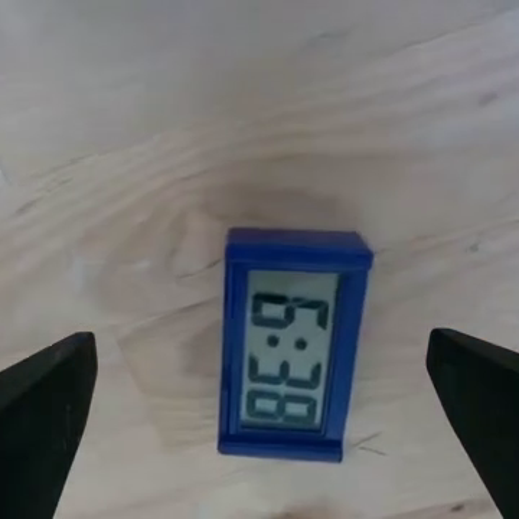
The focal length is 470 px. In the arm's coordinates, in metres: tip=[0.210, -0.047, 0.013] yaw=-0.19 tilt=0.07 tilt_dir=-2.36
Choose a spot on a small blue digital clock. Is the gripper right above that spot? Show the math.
Small blue digital clock: pixel (293, 348)
Going straight down, the gripper lands at: (257, 308)
Gap right in the picture ~ 0.010 m
Gap up in the picture ~ -0.011 m
Picture right, in the arm's axes = (cos(yaw), sin(yaw)) = (cos(-0.19), sin(-0.19)) = (0.982, -0.189)
Picture up, in the arm's axes = (-sin(yaw), cos(yaw)) = (0.189, 0.982)
Move = gap right * picture right + gap up * picture up = 0.010 * (0.982, -0.189) + (-0.011) * (0.189, 0.982) = (0.008, -0.013) m
Target = tip + move = (0.210, -0.047) + (0.008, -0.013) = (0.218, -0.060) m
Length of the move = sqrt(0.008**2 + (-0.013)**2) = 0.015 m
Lined up (within 0.02 m)? 0.015 < 0.02, so yes
